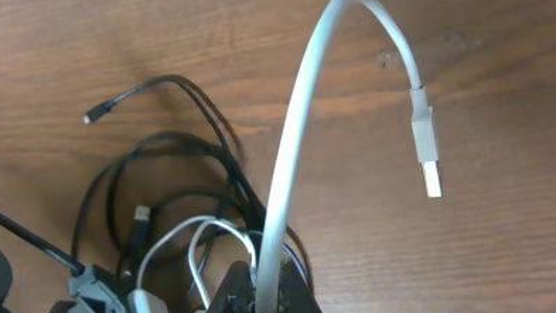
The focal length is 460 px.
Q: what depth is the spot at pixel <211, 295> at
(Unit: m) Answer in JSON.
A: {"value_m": 0.388}
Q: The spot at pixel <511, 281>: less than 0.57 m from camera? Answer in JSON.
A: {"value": true}
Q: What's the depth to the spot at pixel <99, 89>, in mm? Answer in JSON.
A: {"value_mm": 455}
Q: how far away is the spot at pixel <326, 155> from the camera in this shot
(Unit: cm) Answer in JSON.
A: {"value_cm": 38.6}
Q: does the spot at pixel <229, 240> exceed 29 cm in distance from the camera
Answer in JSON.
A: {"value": true}
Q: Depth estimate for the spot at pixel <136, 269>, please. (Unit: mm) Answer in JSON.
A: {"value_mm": 406}
